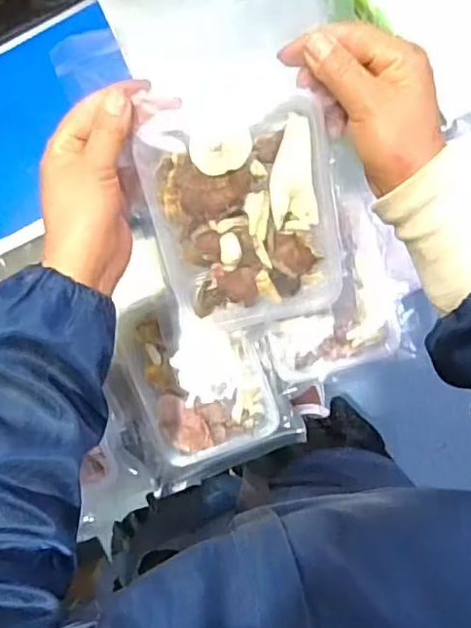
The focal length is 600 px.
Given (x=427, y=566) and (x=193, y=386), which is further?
(x=193, y=386)

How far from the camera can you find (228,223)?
44.2 cm

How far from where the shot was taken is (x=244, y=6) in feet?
1.674

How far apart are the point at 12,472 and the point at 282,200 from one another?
25.7cm

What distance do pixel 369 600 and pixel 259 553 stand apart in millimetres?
54

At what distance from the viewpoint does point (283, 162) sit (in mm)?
422

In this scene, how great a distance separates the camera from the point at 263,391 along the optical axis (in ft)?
1.940

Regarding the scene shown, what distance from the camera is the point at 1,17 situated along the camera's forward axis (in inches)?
20.72

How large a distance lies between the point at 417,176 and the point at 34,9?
1.186ft

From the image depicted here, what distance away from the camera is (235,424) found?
0.593 metres

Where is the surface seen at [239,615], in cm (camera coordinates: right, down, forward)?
(0.2, 12.9, 23.8)

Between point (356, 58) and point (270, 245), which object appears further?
point (270, 245)

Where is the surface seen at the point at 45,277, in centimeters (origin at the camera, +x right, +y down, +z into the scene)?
(-11.8, -2.0, 36.6)

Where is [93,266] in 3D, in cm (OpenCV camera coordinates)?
(-9.1, -2.7, 38.1)

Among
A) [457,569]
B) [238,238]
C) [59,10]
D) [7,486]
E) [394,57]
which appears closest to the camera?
[457,569]

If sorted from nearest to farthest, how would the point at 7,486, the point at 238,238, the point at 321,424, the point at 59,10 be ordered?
the point at 7,486 < the point at 238,238 < the point at 59,10 < the point at 321,424

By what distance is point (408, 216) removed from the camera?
393mm

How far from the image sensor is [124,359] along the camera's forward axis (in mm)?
607

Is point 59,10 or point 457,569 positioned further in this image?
point 59,10

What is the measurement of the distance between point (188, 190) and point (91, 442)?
0.601ft

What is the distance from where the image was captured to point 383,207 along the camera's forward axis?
0.400 meters

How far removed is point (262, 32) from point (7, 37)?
0.220 metres

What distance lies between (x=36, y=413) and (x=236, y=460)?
0.939ft
